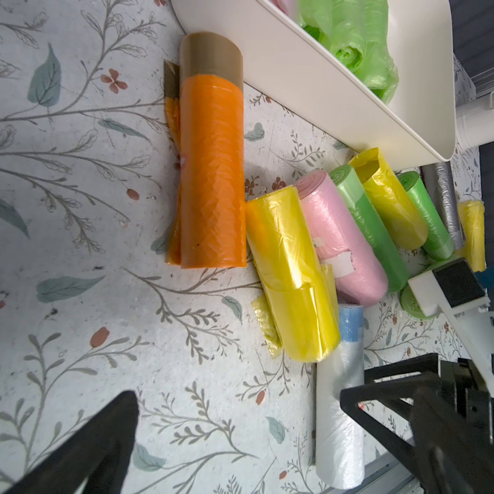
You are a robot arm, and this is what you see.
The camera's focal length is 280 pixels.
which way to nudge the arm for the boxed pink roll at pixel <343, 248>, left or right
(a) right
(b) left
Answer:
a
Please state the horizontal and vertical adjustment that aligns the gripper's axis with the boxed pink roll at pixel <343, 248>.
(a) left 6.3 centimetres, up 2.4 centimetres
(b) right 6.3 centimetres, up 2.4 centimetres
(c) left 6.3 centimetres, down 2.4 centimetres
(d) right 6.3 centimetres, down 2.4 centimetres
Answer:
d
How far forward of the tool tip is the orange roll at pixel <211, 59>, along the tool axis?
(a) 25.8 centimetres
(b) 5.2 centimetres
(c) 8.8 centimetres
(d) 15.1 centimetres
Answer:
d
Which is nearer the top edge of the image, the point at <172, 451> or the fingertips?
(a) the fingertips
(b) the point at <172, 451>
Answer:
a
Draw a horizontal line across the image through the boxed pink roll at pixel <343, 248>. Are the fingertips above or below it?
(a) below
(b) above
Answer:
a
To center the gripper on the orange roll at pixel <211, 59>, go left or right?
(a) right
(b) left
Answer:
b
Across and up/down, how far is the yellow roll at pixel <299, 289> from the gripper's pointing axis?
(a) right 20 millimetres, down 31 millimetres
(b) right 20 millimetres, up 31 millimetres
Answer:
a
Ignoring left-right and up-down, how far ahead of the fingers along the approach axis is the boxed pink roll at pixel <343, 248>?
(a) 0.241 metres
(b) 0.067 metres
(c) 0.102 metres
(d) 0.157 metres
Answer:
d
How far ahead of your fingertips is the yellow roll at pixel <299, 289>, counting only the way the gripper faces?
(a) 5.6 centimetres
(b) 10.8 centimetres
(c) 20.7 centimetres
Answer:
b
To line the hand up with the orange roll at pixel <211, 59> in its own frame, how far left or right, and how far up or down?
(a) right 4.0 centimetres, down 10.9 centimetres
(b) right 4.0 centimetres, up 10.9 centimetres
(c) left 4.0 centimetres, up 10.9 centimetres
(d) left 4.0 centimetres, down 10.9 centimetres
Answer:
c
